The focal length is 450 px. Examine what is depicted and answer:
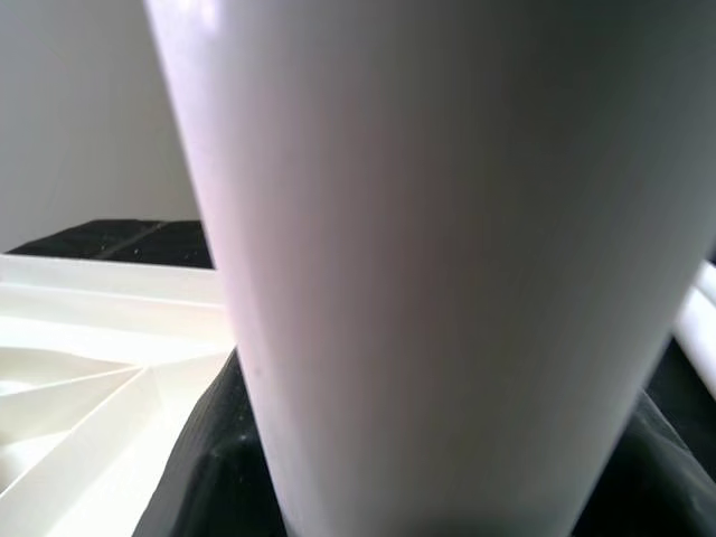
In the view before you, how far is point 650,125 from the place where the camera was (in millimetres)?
42

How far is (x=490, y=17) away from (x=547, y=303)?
28 millimetres

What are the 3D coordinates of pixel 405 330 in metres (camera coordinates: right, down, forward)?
(0.005, 0.007, 0.049)

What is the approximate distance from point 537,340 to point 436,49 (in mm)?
32

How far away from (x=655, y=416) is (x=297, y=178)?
6.1 cm

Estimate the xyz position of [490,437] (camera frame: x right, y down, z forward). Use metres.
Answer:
(0.016, 0.022, 0.056)

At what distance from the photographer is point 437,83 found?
0.039 meters

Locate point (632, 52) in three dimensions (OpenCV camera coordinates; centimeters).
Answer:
(2.3, -1.8, 3.8)

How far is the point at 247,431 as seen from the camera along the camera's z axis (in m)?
0.062

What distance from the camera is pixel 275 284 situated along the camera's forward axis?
0.052 m

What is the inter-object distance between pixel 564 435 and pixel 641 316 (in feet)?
0.060

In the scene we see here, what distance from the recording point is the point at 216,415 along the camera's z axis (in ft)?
0.209

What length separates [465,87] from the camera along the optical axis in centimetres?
3.9

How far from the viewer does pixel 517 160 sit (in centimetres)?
4.1

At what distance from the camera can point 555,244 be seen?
45 millimetres

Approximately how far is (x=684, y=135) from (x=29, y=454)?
291mm

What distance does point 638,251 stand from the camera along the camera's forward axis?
0.048 metres
